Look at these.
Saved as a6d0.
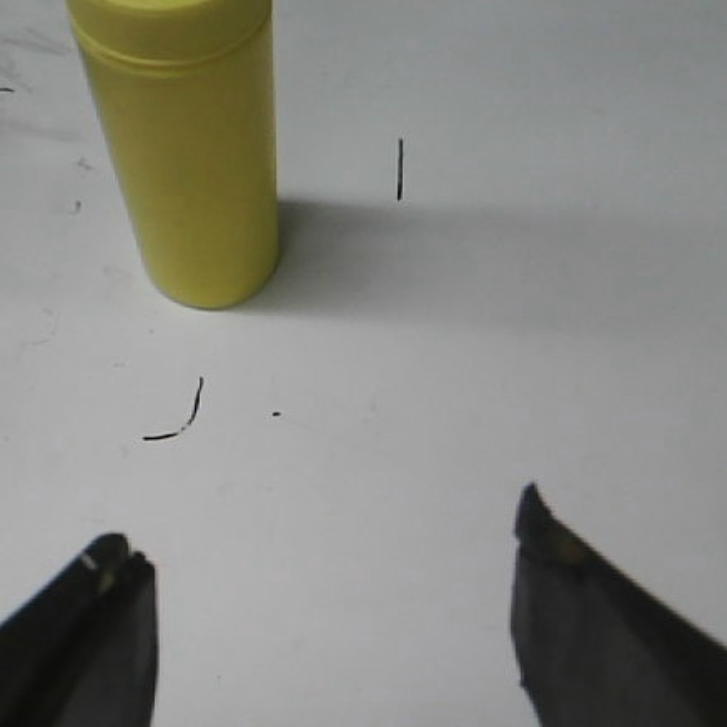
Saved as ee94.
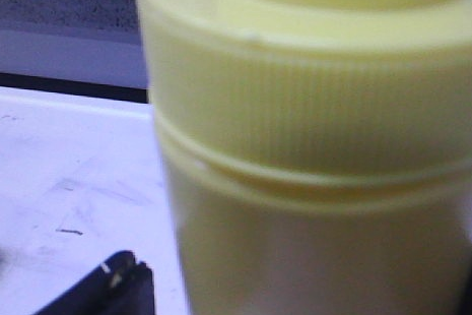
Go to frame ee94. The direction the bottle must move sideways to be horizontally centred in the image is left.
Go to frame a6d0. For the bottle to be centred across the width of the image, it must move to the right.
